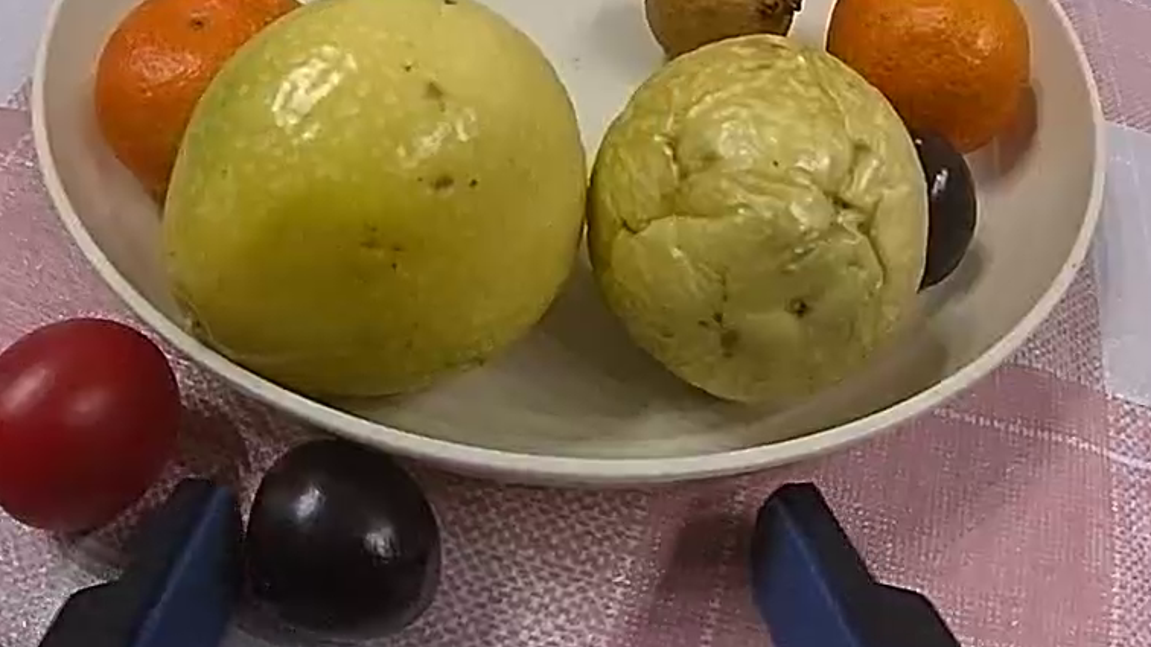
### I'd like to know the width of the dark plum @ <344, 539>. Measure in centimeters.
2.4 cm

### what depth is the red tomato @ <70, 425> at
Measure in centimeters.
10.9 cm

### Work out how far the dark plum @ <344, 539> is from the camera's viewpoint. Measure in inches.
4.1 in

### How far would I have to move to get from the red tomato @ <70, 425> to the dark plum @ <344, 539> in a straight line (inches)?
1.5 in

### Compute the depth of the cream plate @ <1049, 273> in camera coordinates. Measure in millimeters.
122 mm

